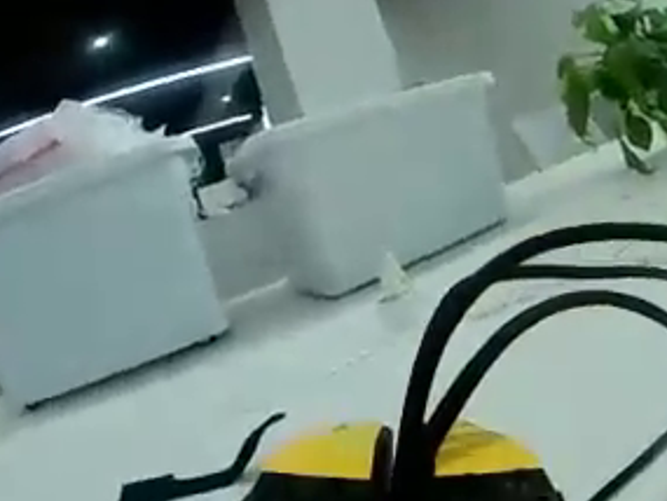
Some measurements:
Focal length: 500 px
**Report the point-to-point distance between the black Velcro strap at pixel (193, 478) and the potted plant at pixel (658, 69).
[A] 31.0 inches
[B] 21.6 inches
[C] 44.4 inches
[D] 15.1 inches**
A

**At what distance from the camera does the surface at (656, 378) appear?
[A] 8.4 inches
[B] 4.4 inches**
A

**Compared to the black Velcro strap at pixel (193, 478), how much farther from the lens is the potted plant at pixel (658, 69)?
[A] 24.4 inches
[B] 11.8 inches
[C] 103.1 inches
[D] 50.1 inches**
B

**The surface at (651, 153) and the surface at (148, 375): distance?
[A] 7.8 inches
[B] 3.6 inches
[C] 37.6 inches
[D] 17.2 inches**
C

